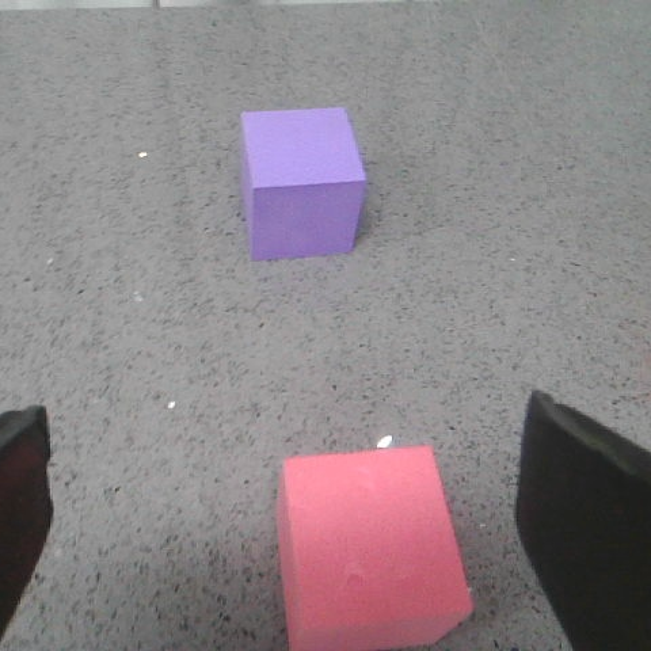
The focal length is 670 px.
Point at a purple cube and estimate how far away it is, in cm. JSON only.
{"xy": [304, 176], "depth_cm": 34.5}
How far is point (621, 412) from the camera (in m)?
0.341
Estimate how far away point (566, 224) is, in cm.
41.7
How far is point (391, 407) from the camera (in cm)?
33.7
